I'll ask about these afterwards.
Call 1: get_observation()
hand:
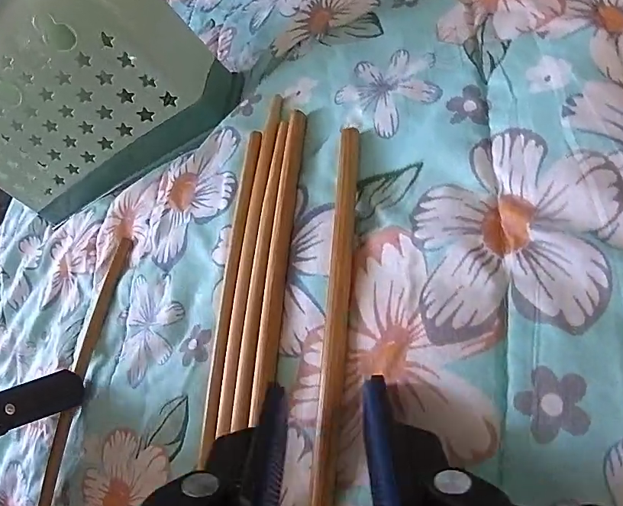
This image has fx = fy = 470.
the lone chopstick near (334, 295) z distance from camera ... 146mm
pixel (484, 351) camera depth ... 112mm
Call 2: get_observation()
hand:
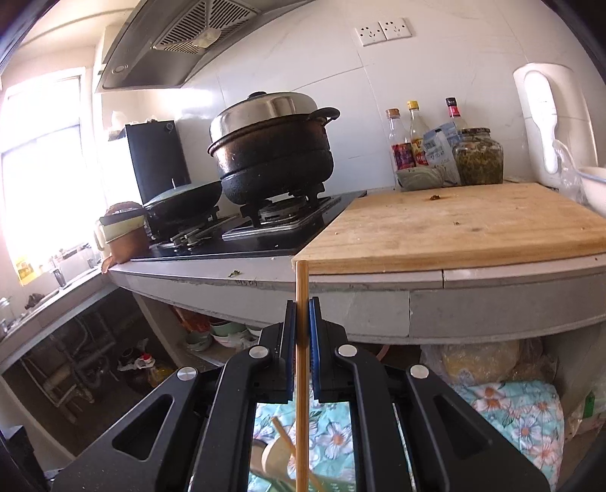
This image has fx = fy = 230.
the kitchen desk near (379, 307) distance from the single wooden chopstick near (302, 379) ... 129mm
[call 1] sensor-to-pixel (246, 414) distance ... 149mm
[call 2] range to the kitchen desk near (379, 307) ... 212mm
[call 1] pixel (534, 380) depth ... 100mm
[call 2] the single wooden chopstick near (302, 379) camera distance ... 108mm
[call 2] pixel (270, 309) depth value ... 287mm
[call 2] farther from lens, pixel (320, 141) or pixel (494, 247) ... pixel (320, 141)
